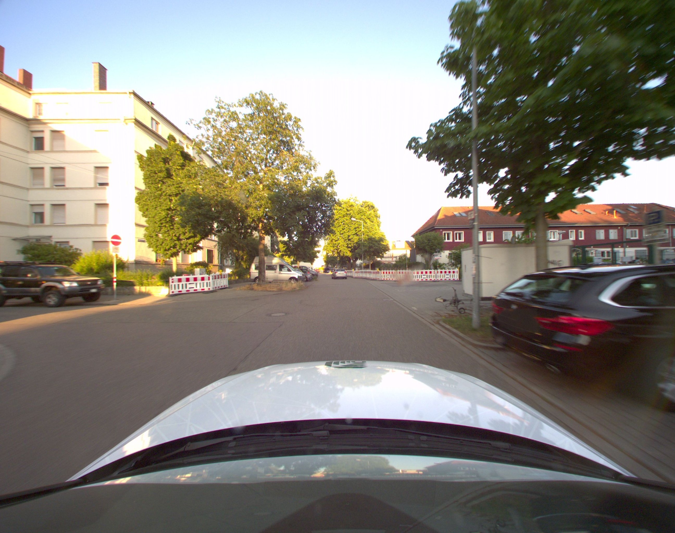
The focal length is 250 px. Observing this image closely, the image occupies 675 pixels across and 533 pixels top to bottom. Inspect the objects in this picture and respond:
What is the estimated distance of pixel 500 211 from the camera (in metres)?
6.50

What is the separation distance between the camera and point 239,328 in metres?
6.44

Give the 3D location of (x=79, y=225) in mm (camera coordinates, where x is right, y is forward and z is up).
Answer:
(-21382, 20584, 3204)

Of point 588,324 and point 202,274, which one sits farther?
point 202,274

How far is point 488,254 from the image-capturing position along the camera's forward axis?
739 cm

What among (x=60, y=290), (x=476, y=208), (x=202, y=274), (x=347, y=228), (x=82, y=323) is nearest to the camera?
(x=476, y=208)

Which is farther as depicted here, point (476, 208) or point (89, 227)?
point (89, 227)

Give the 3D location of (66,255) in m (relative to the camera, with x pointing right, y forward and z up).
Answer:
(-19.38, 17.72, 0.66)

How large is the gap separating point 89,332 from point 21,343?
1.09m

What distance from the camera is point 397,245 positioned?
69.1 metres

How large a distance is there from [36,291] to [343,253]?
143 feet

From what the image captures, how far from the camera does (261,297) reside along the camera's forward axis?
544 inches

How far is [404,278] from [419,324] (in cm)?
2205

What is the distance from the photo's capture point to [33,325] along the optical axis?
7480 mm

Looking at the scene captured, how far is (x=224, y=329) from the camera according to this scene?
6.31 m

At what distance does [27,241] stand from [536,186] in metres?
33.3

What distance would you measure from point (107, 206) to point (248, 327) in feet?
75.5

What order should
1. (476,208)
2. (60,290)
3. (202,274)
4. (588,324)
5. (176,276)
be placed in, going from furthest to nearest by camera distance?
(202,274), (176,276), (60,290), (476,208), (588,324)

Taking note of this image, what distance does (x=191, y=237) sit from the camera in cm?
1954

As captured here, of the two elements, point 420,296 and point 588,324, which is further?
point 420,296

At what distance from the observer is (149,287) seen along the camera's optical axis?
14566 millimetres

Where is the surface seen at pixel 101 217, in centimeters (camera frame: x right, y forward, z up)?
(-1985, 2082, 382)

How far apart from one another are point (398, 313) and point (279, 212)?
9863mm
